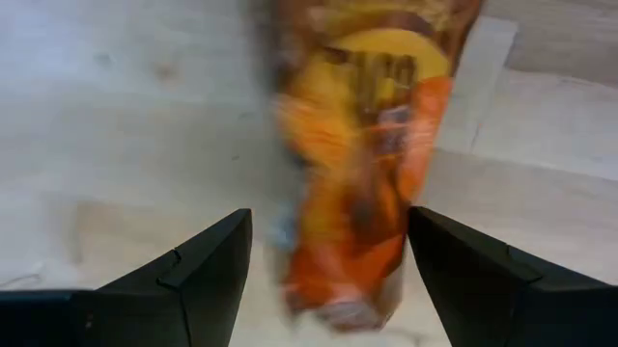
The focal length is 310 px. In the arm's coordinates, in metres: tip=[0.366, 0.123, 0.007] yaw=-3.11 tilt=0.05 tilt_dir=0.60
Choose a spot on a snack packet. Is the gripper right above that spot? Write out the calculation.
Snack packet: pixel (362, 165)
Where the gripper would land: (337, 224)
Gap right in the image ≈ 0.006 m
Gap up in the image ≈ 0.025 m
Image right, in the arm's axes = (cos(yaw), sin(yaw)) = (cos(-3.11), sin(-3.11)) = (-1.000, -0.032)
Image up, in the arm's axes = (-sin(yaw), cos(yaw)) = (0.032, -1.000)
Move = gap right * image right + gap up * image up = 0.006 * (-1.000, -0.032) + 0.025 * (0.032, -1.000) = (-0.005, -0.025) m
Goal = tip + move = (0.366, 0.123) + (-0.005, -0.025) = (0.361, 0.098) m
Distance to move = sqrt((-0.005)^2 + (-0.025)^2) = 0.025 m
Lined up (within 0.02 m)? 0.025 >= 0.02, so no
